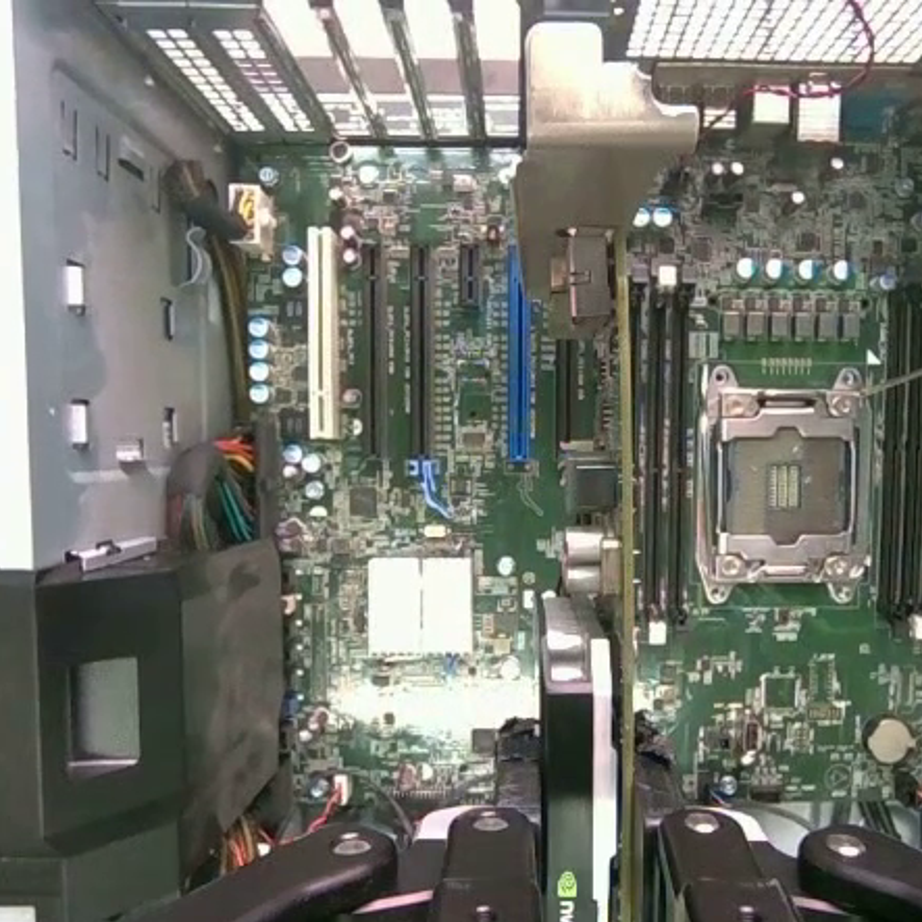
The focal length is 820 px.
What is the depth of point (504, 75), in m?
0.283
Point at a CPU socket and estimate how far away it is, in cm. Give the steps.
Location: (781, 469)
Opposite edges: (783, 388), (783, 581)
Apparent span = 581 - 388 = 193 px
True span ≈ 8.4 cm
Distance from the camera = focal length · true span / apparent span = 820 · 8.4 / 193 = 35.7 cm
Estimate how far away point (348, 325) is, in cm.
34.8
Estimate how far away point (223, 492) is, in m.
0.310
